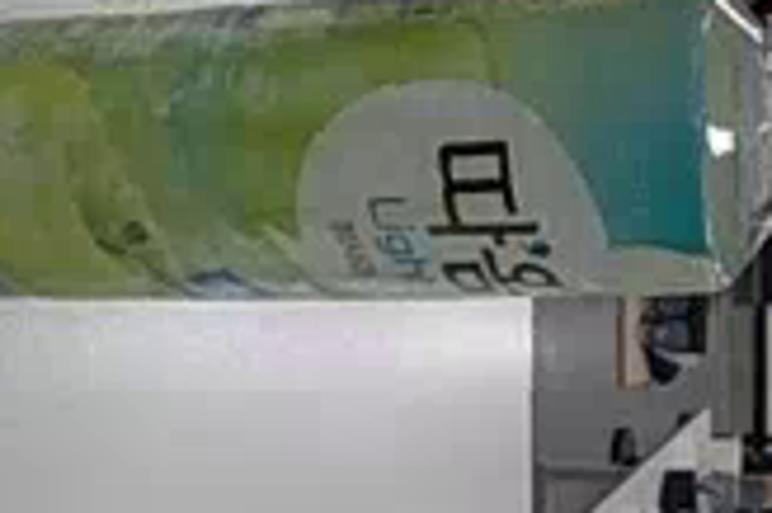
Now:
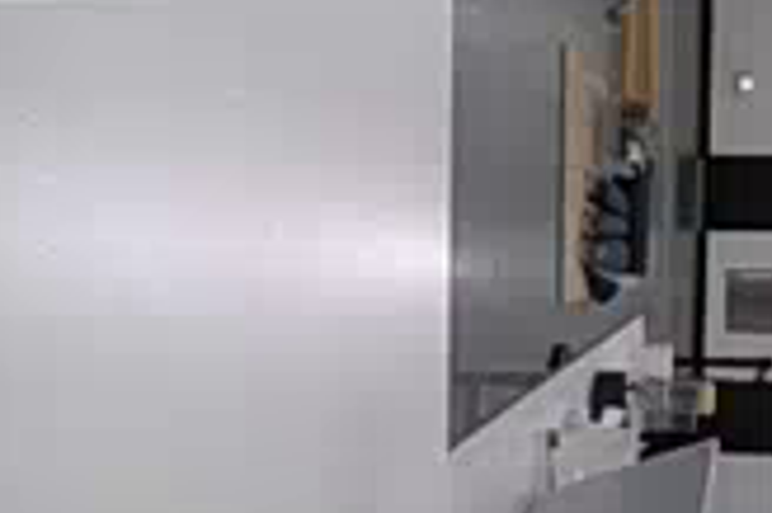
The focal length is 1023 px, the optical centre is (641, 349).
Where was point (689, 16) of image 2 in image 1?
hidden
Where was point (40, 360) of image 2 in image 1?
out of view
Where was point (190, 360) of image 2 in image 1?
out of view
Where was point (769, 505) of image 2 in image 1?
out of view
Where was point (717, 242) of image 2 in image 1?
out of view
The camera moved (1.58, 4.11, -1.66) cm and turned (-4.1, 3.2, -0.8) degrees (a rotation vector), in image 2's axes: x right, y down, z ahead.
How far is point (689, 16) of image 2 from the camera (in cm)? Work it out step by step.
Same point in image 1: hidden, so can't triangulate
Estimated depth ≈ 1027.8 cm
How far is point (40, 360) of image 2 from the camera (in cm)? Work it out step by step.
Same point in image 1: out of view, so can't triangulate
Estimated depth ≈ 27.2 cm
